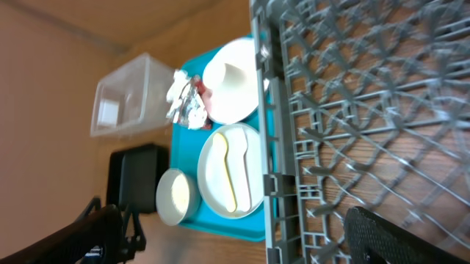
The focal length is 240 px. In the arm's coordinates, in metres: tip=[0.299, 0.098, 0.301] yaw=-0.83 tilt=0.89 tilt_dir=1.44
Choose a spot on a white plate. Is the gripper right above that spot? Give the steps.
White plate: pixel (211, 180)
Spot straight below the gripper: (369, 193)
Error right in the picture ≈ -0.302 m
Error up in the picture ≈ 0.016 m
Picture right, in the arm's axes = (cos(yaw), sin(yaw)) = (cos(-0.83), sin(-0.83)) = (0.675, -0.738)
Picture up, in the arm's axes = (-sin(yaw), cos(yaw)) = (0.738, 0.675)
Move = error right × picture right + error up × picture up = -0.302 × (0.675, -0.738) + 0.016 × (0.738, 0.675) = (-0.192, 0.234) m
New position = tip + move = (0.299, 0.098) + (-0.192, 0.234) = (0.107, 0.332) m
Distance to move = √((-0.192)² + 0.234²) = 0.303 m
Lined up (within 0.02 m)? 0.303 ≥ 0.02, so no
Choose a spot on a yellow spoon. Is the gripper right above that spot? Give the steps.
Yellow spoon: pixel (219, 143)
Spot straight below the gripper: (369, 193)
Error right in the picture ≈ -0.274 m
Error up in the picture ≈ 0.095 m
Picture right, in the arm's axes = (cos(yaw), sin(yaw)) = (cos(-0.83), sin(-0.83)) = (0.675, -0.738)
Picture up, in the arm's axes = (-sin(yaw), cos(yaw)) = (0.738, 0.675)
Move = error right × picture right + error up × picture up = -0.274 × (0.675, -0.738) + 0.095 × (0.738, 0.675) = (-0.115, 0.266) m
New position = tip + move = (0.299, 0.098) + (-0.115, 0.266) = (0.184, 0.364) m
Distance to move = √((-0.115)² + 0.266²) = 0.290 m
Lined up (within 0.02 m)? 0.290 ≥ 0.02, so no
